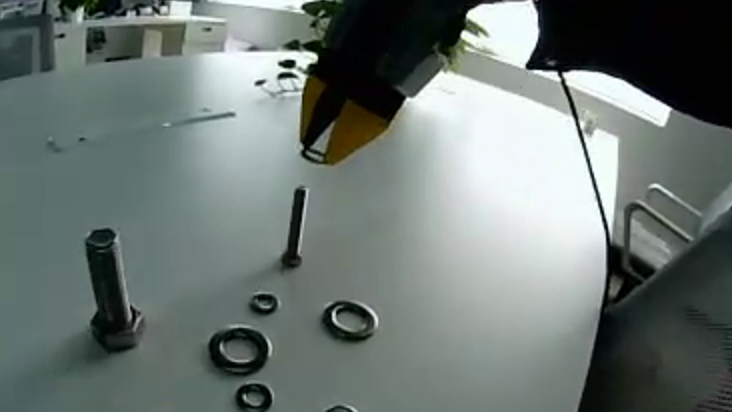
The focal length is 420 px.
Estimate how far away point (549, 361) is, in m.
0.28
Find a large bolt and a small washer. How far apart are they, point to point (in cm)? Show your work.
Large bolt: at (119, 323), depth ≈ 21.1 cm
Small washer: at (337, 309), depth ≈ 28.0 cm
Difference across the image ≈ 12.2 cm
Depth difference = 28.0 - 21.1 = 6.9 cm
Distance = sqrt(difference across the image^2 + depth difference^2) = sqrt(12.2^2 + 6.9^2) = 14.0 cm
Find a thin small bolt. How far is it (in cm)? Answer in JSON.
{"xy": [291, 259], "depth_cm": 31.8}
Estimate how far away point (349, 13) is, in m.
0.24
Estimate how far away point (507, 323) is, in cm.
30.9
